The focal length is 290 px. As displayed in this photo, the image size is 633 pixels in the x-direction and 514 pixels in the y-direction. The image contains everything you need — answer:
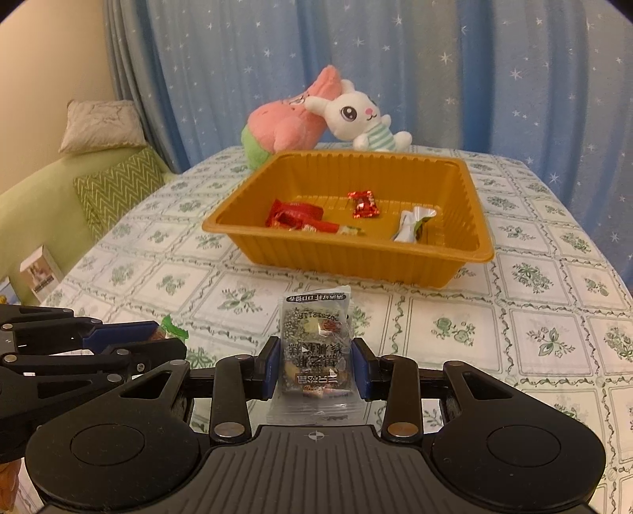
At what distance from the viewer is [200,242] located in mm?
379

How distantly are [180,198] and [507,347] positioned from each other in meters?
0.550

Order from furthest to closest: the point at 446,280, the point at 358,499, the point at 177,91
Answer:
the point at 177,91
the point at 446,280
the point at 358,499

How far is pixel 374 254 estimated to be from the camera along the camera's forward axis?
249mm

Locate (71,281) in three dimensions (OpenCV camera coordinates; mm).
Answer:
(-376, 12, 341)

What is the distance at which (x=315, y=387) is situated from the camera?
0.412 feet

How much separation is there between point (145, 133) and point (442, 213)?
4.669 feet

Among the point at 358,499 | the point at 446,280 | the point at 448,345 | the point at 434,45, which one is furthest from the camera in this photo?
the point at 434,45

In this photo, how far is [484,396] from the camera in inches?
2.71

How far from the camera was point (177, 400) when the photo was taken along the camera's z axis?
6.7 cm

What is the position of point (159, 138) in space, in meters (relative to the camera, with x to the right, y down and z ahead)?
(-0.761, -0.658, 1.188)

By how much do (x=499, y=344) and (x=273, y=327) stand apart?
0.647ft

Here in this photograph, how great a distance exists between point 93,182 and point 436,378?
1.313 meters

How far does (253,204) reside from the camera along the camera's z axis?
34.8 cm

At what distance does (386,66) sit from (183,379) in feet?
2.730

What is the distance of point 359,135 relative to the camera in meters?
0.475

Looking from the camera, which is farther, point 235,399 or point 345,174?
point 345,174

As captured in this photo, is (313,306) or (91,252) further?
(91,252)

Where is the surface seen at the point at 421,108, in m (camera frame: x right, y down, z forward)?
(0.257, -0.400, 0.606)

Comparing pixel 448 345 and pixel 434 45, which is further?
pixel 434 45

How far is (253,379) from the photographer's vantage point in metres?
0.088

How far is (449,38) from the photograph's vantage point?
17.25 inches

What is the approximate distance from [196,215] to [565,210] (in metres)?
0.608
